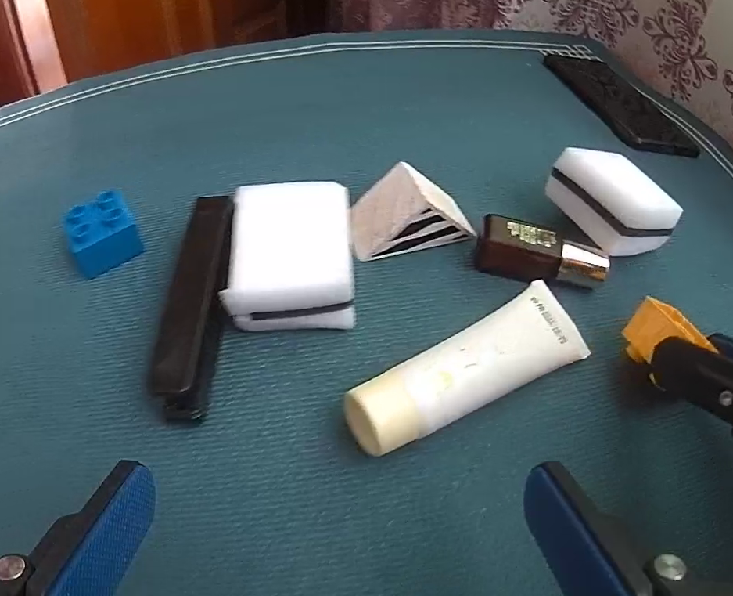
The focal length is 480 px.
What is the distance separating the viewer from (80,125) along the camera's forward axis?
0.989ft

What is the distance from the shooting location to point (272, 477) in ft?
0.474

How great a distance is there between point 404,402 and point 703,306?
0.567ft

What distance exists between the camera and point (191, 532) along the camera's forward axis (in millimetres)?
130

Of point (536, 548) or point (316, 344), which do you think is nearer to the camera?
point (536, 548)

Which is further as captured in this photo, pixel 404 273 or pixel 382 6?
pixel 382 6

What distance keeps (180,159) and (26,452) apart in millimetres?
187

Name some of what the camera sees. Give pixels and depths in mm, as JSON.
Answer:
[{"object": "white sponge", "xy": [291, 255], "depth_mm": 170}, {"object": "white cream tube", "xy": [465, 373], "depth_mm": 153}, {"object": "black brush", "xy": [189, 306], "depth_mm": 155}, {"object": "brown bottle", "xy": [536, 251], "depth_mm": 193}, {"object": "blue block", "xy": [103, 240], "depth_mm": 187}]

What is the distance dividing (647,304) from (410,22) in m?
0.475

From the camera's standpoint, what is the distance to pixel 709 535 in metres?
0.129

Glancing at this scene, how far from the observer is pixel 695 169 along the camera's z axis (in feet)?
0.957

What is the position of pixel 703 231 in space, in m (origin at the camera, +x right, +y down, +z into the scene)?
(0.208, -0.045, 0.241)

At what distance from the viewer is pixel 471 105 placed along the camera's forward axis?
1.043 ft

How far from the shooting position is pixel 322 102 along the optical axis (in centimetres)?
31.1

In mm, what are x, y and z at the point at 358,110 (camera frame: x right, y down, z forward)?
(-4, -125, 303)

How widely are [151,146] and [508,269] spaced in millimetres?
227

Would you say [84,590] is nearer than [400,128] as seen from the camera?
Yes

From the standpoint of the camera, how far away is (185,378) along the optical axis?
5.43 inches
